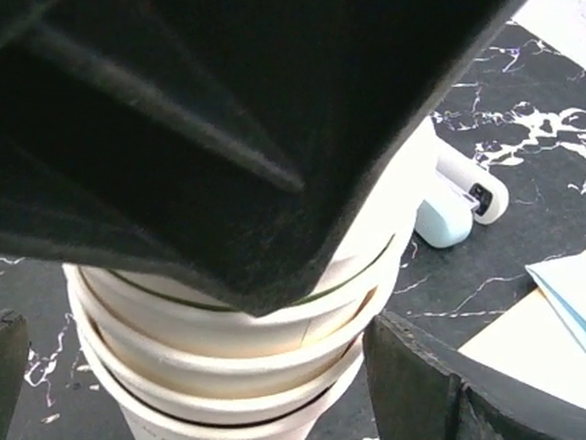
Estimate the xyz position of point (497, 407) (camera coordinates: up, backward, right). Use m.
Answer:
(-0.026, -0.087, 0.028)

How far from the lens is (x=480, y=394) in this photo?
0.093 m

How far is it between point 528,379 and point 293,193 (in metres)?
0.264

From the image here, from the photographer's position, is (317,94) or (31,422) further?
(31,422)

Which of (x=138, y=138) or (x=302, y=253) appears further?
(x=302, y=253)

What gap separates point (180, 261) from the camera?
0.081 m

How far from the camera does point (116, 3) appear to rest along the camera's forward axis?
0.049 meters

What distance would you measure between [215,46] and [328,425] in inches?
9.65

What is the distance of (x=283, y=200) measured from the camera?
78 mm

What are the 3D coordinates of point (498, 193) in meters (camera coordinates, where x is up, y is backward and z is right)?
(0.015, -0.362, 0.116)

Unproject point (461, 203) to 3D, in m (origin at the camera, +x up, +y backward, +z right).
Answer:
(0.009, -0.350, 0.092)

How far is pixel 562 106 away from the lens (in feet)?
1.575

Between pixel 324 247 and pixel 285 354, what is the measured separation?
1.85 inches

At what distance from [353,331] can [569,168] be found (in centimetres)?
34.6

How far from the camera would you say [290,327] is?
0.404 feet

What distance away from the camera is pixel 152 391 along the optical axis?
13.1cm

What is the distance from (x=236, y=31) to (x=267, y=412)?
0.102 meters

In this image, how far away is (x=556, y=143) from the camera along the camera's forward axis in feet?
1.469

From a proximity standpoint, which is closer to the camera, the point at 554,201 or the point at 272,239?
the point at 272,239

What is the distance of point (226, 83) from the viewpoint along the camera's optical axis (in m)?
0.061

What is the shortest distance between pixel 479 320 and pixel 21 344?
0.249 metres

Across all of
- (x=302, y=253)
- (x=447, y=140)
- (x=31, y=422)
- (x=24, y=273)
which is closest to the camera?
(x=302, y=253)

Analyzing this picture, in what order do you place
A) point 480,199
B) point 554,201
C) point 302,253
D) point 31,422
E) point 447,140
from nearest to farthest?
point 302,253, point 31,422, point 480,199, point 554,201, point 447,140
